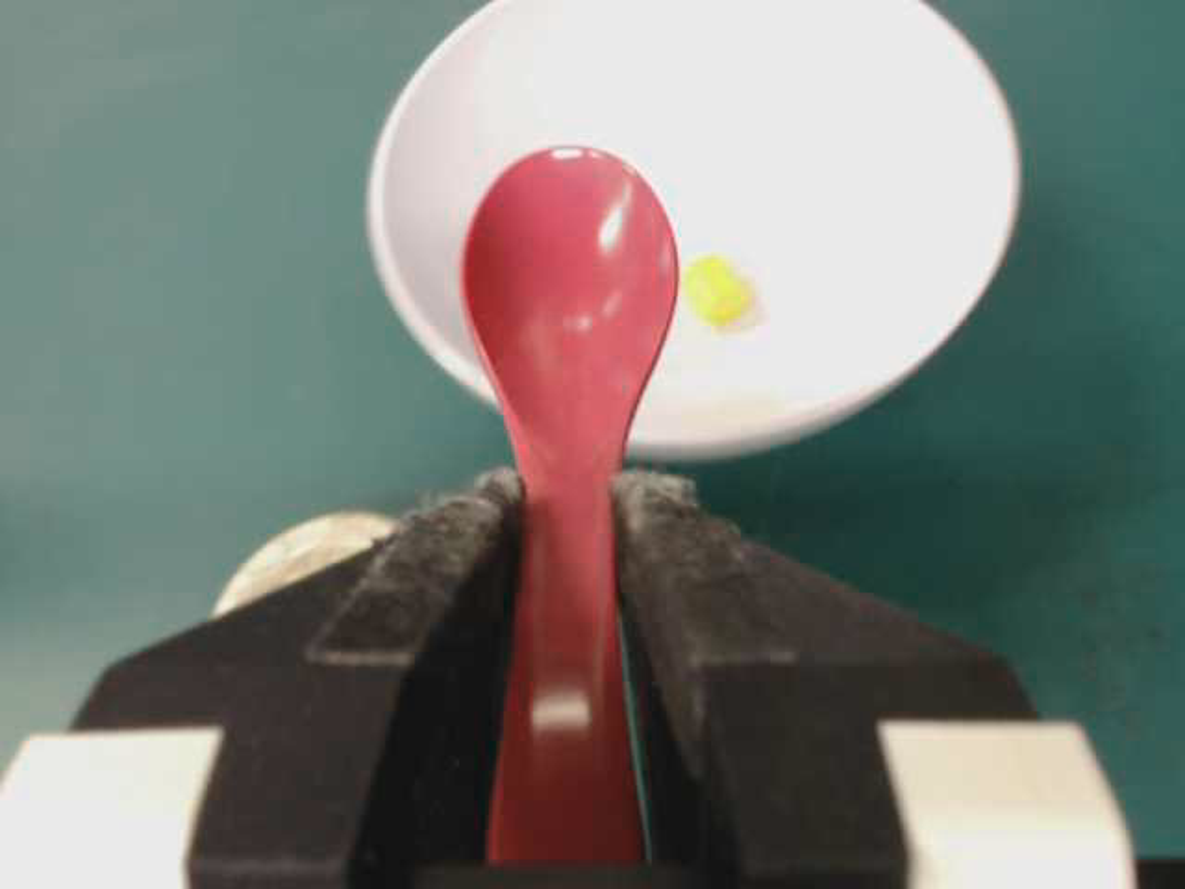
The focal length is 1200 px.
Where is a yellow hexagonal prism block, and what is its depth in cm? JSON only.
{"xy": [717, 289], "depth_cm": 32.9}
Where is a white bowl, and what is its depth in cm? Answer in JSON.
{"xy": [871, 113], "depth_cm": 33.4}
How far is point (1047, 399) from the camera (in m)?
0.332
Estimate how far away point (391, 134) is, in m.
0.307
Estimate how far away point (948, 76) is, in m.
0.305
